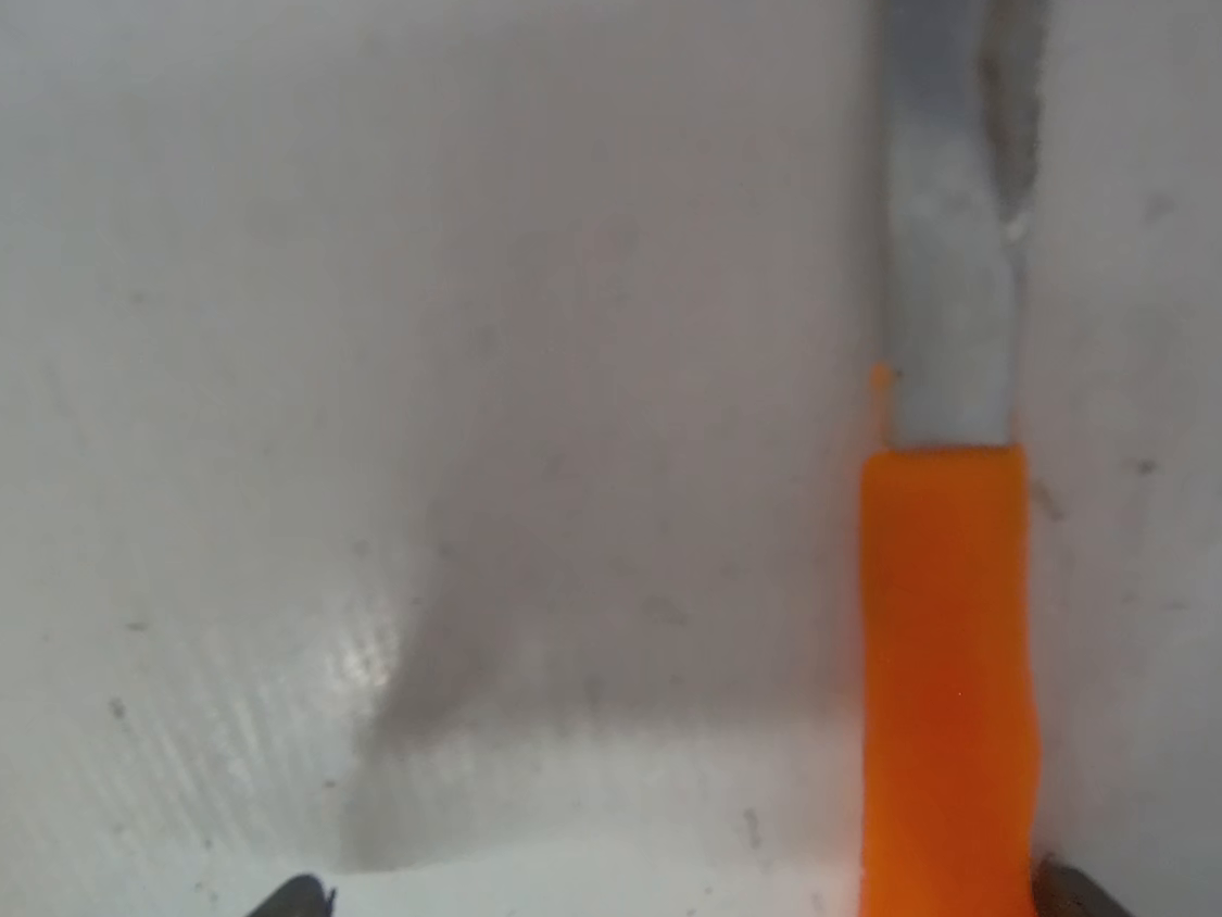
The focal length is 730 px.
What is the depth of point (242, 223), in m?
0.069
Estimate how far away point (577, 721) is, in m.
0.084
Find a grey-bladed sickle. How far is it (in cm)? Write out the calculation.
Position in the image: (941, 273)
Opposite edges: (887, 126), (1037, 133)
Span in the image = sqrt((1037 - 887)^2 + (133 - 126)^2) = 150 px
True span: about 1.2 cm
Depth = focal length * true span / span in the image = 730 * 1.2 / 150 = 5.8 cm
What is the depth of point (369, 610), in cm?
8.2
